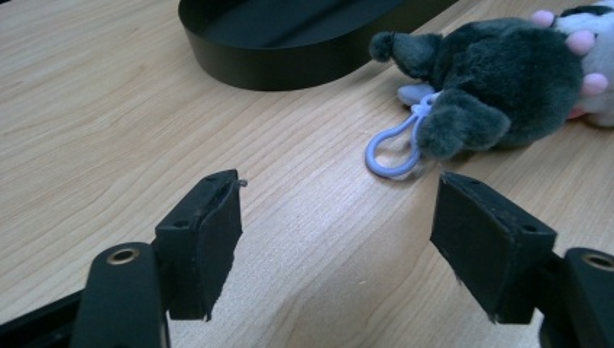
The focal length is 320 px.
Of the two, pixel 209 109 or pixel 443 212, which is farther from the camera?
pixel 209 109

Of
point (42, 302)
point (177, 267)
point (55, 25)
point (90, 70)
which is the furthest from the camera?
point (55, 25)

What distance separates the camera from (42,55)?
258mm

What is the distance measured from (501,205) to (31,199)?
8.57 inches

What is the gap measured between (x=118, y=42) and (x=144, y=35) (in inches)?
0.86

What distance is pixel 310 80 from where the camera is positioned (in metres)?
0.203

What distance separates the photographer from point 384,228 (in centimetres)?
14.3

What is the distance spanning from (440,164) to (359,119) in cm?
5.2

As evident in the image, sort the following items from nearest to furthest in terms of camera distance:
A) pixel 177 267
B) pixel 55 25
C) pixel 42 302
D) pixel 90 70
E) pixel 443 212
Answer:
pixel 177 267, pixel 443 212, pixel 42 302, pixel 90 70, pixel 55 25

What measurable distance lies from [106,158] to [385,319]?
173 millimetres

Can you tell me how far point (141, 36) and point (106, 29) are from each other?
0.138ft

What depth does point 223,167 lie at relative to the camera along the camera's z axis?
0.172 metres

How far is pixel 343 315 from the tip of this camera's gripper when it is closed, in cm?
4.9

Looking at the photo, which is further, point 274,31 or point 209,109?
point 274,31

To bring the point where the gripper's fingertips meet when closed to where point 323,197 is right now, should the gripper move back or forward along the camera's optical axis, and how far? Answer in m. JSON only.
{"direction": "forward", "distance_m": 0.042}

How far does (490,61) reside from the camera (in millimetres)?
138

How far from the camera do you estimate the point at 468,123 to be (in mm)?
128

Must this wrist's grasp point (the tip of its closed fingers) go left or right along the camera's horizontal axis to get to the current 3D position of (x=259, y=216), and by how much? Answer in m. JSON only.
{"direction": "left", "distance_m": 0.032}

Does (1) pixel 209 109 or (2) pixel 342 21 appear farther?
(2) pixel 342 21

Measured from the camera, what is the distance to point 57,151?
189 millimetres

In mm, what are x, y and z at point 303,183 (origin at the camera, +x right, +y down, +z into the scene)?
(-2, 5, 162)

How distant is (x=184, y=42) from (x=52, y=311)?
0.786 feet

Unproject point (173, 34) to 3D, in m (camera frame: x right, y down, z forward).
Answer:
(-0.113, -0.118, 0.264)

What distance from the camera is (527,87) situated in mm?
134

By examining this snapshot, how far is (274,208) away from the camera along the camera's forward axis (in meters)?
0.154

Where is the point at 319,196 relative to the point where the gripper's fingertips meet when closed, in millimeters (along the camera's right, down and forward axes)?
(-4, 4, 43)

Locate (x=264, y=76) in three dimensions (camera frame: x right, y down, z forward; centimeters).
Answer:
(-2.7, -6.2, 19.9)
